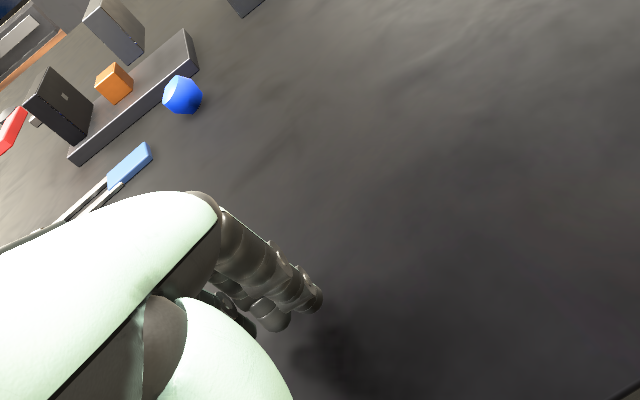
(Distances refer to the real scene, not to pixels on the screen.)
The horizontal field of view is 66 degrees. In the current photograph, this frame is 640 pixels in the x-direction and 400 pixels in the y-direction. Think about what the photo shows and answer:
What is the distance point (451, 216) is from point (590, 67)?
0.097m

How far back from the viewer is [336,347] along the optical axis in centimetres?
21.2

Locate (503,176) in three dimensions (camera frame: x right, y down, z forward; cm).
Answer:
(8.1, -1.0, 22.0)

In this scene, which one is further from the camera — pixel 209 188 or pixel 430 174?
pixel 209 188

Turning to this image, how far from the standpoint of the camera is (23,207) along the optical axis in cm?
58.8

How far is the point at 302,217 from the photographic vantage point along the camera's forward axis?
0.922 feet

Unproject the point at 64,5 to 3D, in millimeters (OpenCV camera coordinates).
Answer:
(-1012, -771, 1960)

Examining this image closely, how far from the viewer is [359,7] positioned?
41.3cm

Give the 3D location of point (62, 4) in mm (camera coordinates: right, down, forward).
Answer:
(-1018, -773, 1956)

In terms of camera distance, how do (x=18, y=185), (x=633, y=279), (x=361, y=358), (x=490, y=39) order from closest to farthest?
(x=633, y=279) → (x=361, y=358) → (x=490, y=39) → (x=18, y=185)

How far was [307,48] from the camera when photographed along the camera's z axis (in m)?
0.420

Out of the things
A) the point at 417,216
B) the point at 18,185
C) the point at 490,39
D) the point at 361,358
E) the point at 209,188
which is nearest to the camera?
the point at 361,358

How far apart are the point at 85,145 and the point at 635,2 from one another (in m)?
0.518

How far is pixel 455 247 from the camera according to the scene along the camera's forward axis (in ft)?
0.690

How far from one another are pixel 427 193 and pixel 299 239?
0.075 m

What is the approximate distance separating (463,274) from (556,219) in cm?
4.1

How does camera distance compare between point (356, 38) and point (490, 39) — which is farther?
point (356, 38)

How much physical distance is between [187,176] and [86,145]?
8.73 inches

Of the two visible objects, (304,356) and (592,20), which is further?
(592,20)

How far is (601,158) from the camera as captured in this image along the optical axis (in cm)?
19.8

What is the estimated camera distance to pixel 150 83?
1.800 ft

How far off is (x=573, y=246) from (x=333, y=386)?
4.23 inches

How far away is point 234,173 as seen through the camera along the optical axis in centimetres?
35.6
